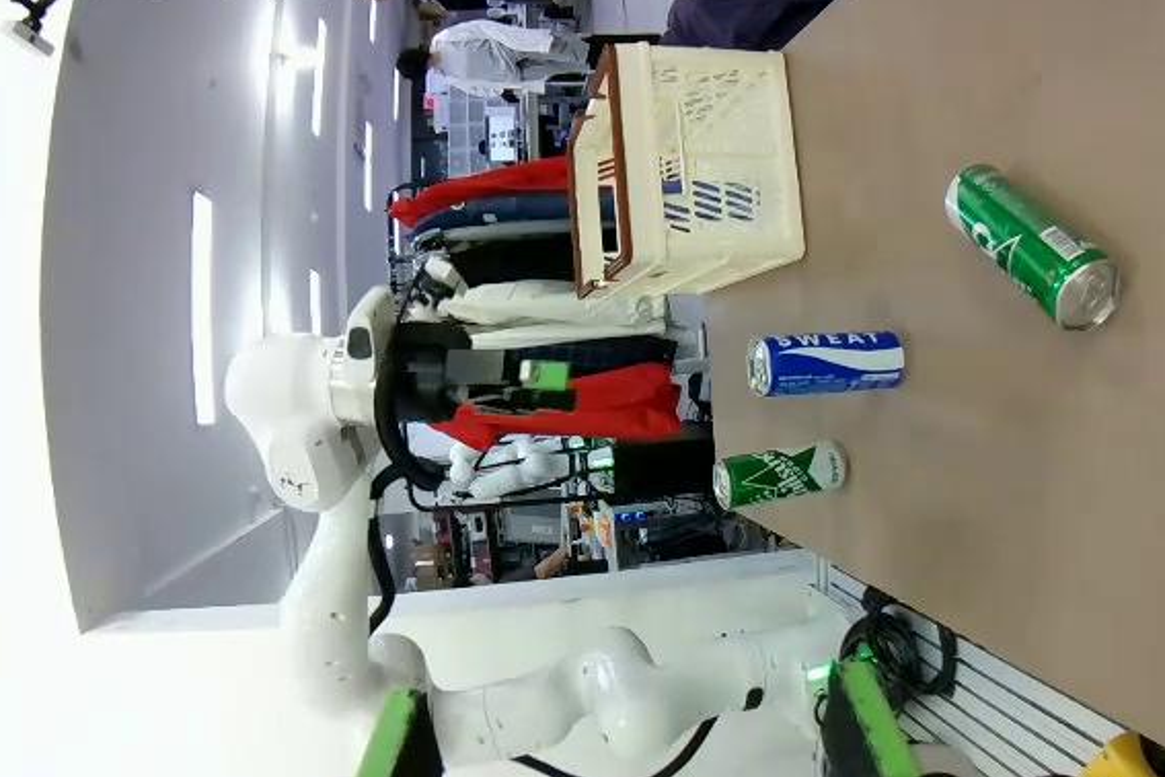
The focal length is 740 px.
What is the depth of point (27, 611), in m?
1.688
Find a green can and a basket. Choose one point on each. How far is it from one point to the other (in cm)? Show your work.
Green can: at (763, 477), depth ≈ 72.9 cm
Basket: at (685, 130), depth ≈ 73.9 cm
Gap across the image ≈ 37.8 cm
Depth gap = 73.9 − 72.9 = 1.0 cm
Distance = √(gap across the image² + depth gap²) = √(37.8² + 1.0²) = 37.8 cm
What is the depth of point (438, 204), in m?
2.115
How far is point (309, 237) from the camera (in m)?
4.833
